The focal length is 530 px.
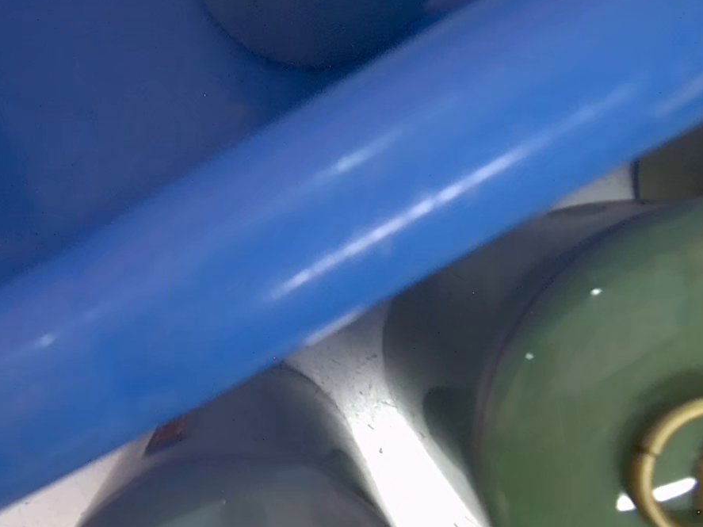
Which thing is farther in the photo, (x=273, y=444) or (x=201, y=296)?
(x=273, y=444)

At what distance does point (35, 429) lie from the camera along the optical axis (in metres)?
0.045

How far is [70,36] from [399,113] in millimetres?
149

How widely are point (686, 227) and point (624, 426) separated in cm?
3.2

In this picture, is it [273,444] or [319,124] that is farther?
[273,444]

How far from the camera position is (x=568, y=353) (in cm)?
9.6

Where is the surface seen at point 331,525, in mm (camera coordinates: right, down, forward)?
(-4, 43, 90)

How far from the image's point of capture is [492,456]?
0.325 feet

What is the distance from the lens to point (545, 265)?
0.350ft

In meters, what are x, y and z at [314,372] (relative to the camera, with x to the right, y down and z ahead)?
(-0.013, 0.034, 0.175)

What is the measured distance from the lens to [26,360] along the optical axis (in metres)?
0.043

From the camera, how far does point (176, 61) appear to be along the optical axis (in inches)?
6.37

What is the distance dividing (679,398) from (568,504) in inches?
0.92

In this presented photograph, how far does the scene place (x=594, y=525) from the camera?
9.5cm

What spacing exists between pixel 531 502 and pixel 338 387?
0.287 feet

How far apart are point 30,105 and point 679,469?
0.179 meters

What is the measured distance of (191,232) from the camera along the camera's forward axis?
0.045 meters

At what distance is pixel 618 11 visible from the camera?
0.051 m

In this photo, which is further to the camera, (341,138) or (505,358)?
(505,358)

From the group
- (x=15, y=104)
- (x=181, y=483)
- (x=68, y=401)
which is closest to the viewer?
(x=68, y=401)

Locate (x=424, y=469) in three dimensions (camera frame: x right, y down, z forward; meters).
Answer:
(0.024, 0.067, 0.183)

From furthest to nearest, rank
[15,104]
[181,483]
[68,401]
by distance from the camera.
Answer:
1. [15,104]
2. [181,483]
3. [68,401]
